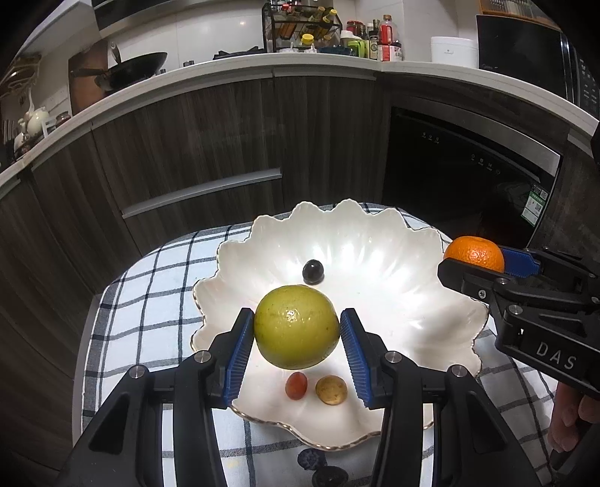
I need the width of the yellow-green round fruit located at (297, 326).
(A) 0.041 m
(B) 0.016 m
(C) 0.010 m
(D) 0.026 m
(A) 0.041 m
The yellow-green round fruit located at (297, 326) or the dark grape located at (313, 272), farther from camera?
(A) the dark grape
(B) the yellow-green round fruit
(A) the dark grape
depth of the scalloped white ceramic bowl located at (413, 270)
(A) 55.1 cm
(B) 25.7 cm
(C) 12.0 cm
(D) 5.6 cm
(B) 25.7 cm
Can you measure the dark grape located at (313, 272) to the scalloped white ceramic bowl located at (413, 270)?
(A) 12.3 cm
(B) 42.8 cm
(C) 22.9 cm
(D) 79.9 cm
(A) 12.3 cm
